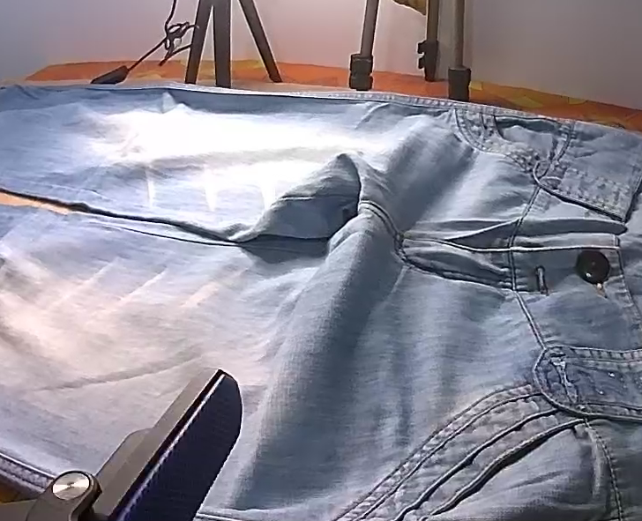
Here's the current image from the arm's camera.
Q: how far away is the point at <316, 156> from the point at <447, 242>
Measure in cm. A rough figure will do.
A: 18 cm.
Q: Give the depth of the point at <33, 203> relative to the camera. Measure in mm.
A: 480 mm.
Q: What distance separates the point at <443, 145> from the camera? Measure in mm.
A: 452 mm.
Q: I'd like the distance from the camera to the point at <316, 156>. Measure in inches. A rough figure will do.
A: 20 in.
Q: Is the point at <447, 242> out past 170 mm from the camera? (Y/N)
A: Y.
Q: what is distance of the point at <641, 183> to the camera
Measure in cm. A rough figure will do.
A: 43 cm.
